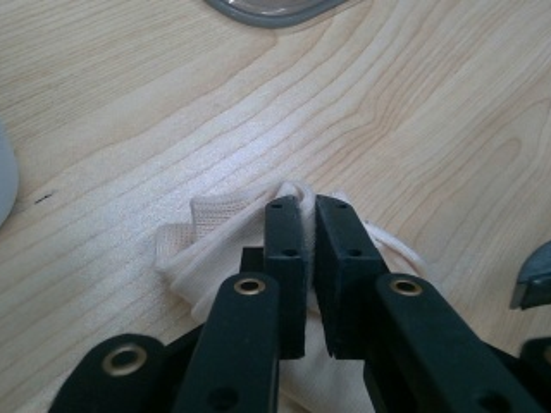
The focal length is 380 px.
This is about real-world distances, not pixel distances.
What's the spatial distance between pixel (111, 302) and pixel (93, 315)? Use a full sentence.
Pixel (93, 315) lies at a distance from pixel (111, 302) of about 0.6cm.
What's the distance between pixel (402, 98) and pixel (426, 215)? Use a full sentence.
Measured point to point, pixel (402, 98) and pixel (426, 215) are 6.6cm apart.
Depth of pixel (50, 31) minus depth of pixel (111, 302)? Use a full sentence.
The depth gap between pixel (111, 302) and the farther pixel (50, 31) is 4.5cm.
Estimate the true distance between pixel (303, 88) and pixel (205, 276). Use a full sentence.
The 3D distance between pixel (303, 88) and pixel (205, 276) comes to 10.6cm.
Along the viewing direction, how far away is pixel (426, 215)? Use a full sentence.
From the look of it, pixel (426, 215) is 15.7cm from the camera.
